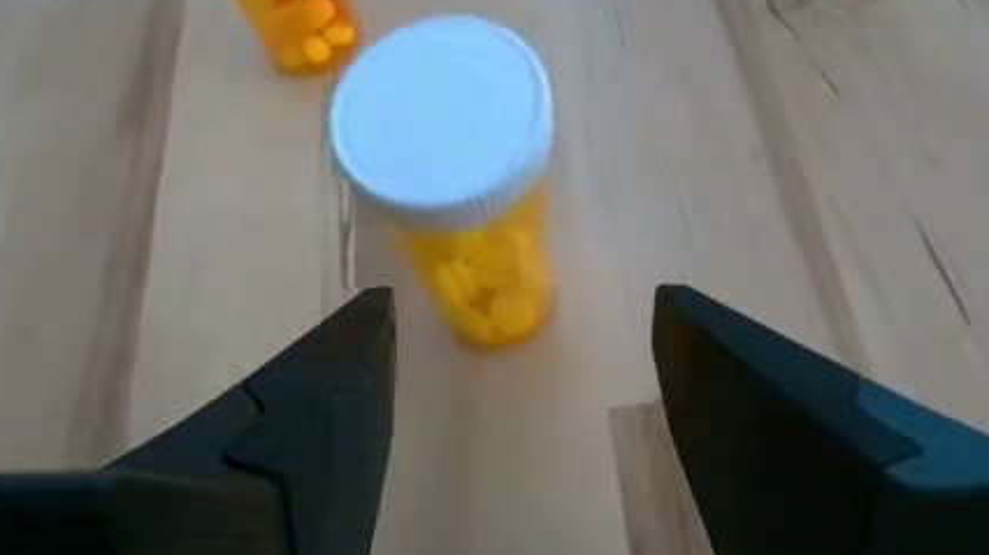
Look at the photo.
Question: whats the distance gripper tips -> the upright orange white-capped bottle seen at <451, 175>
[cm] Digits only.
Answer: 3.5

